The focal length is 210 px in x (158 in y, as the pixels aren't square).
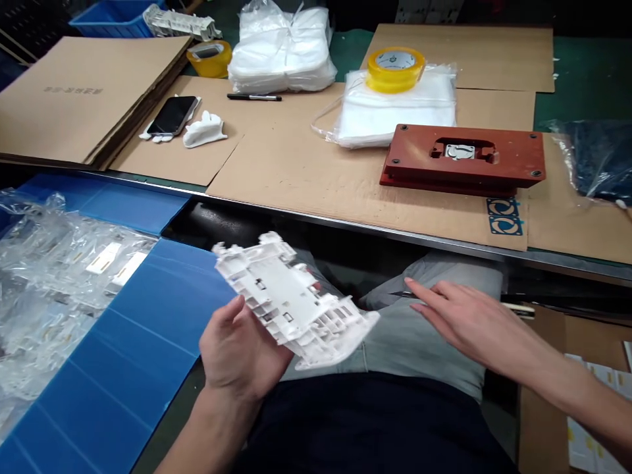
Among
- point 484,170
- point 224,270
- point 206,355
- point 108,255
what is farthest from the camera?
point 108,255

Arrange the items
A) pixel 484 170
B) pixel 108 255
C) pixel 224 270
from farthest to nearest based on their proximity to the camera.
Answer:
1. pixel 108 255
2. pixel 484 170
3. pixel 224 270

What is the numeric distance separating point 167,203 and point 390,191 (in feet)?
1.50

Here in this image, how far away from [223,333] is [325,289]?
399mm

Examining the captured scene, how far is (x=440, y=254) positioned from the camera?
1.528ft

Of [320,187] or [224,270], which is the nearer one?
[224,270]

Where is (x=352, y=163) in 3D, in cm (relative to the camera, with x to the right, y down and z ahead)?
(7.0, -18.5, 39.8)

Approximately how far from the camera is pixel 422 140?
326mm

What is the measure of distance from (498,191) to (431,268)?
22.8 cm

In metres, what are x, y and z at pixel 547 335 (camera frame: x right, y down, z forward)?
(0.570, 0.322, 0.524)

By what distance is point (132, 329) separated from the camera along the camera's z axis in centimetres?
34.6

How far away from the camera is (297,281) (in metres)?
0.26

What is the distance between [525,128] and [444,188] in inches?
9.22

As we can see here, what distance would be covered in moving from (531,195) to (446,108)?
0.27m

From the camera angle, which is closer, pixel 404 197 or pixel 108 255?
pixel 404 197

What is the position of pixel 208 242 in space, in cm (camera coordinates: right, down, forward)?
(-55.4, 3.5, 108.8)

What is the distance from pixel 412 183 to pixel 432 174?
0.119ft

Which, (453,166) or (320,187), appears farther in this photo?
(320,187)

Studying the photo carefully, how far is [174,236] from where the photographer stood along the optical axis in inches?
44.20

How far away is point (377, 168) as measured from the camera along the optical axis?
39.0cm

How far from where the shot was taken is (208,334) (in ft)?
0.60

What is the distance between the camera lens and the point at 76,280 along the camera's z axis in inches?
17.36

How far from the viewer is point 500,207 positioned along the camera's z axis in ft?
1.12
